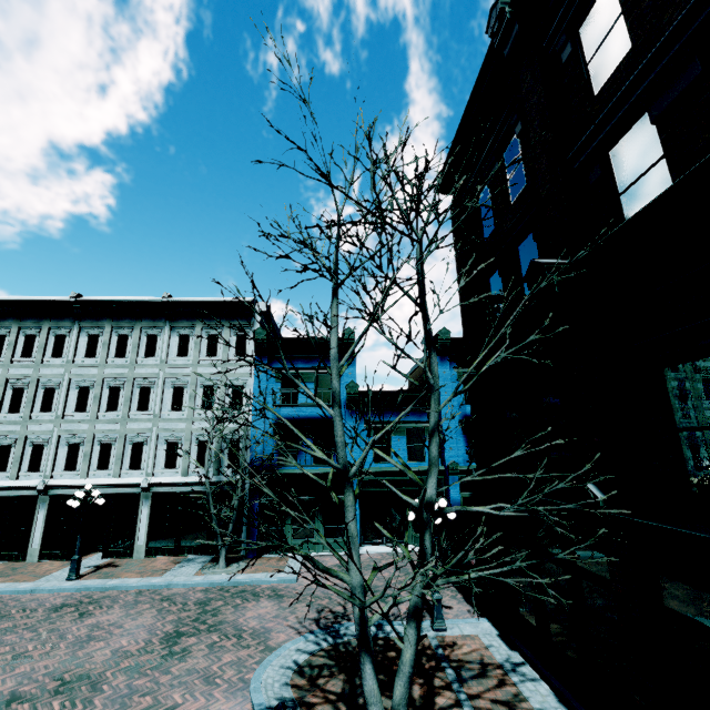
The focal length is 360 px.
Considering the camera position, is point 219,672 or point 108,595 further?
point 108,595

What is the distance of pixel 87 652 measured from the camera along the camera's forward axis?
30.9 feet

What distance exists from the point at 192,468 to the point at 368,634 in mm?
16128

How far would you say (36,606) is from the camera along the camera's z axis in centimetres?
1239

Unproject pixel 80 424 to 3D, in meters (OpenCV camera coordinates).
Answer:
(-14.51, 3.67, 18.77)

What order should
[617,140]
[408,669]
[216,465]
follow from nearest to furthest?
[408,669], [617,140], [216,465]

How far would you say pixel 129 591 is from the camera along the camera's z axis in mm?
13516

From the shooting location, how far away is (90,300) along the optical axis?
65.2ft

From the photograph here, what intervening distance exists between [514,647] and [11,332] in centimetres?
2703

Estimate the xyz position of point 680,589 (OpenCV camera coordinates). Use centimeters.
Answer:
(456, 328, 497)

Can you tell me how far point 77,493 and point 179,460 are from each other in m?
4.34

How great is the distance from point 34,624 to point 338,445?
13.1m

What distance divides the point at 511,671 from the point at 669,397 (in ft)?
23.6

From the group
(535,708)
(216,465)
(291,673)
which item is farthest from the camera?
(216,465)

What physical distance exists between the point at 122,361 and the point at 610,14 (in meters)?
23.1

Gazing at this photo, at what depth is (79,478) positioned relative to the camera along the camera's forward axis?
1820 centimetres

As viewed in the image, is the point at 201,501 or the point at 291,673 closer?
the point at 291,673

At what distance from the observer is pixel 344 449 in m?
5.73

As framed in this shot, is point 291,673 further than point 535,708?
Yes

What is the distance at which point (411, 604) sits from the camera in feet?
17.2

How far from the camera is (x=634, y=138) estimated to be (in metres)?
5.89

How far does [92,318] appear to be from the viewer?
2027 cm

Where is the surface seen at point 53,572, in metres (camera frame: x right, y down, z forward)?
(-13.06, 9.46, 15.40)
